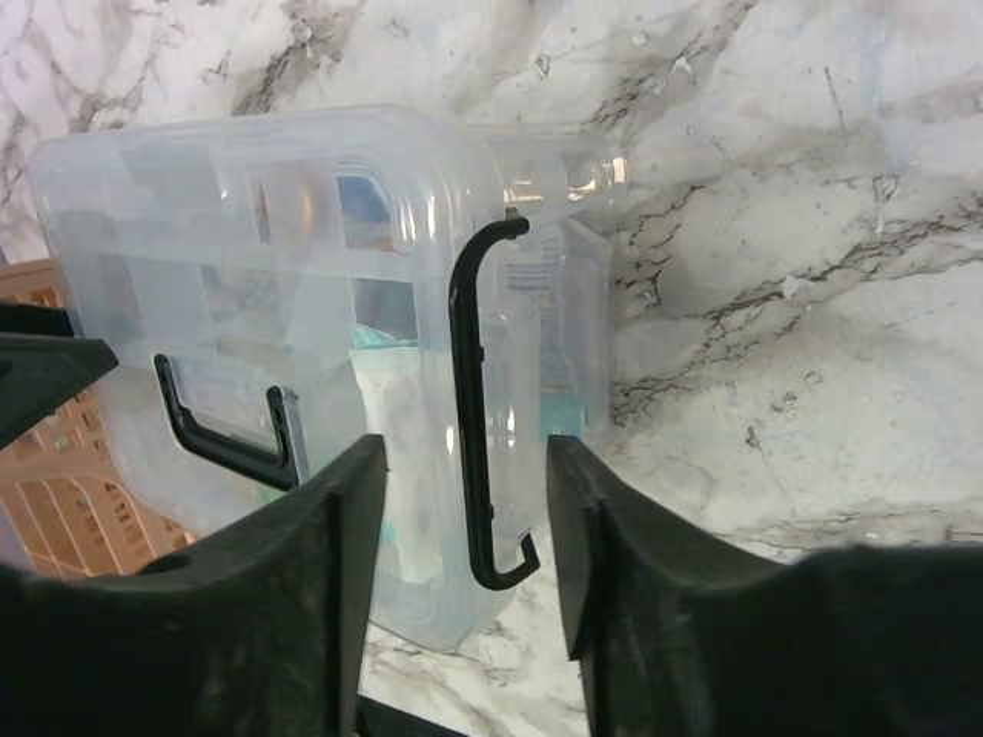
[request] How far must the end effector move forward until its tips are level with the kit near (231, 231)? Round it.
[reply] 3 in ahead.
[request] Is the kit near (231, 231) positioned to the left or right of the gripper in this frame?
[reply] My answer: left.
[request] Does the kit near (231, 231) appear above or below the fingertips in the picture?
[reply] The kit near (231, 231) appears above the fingertips in the picture.
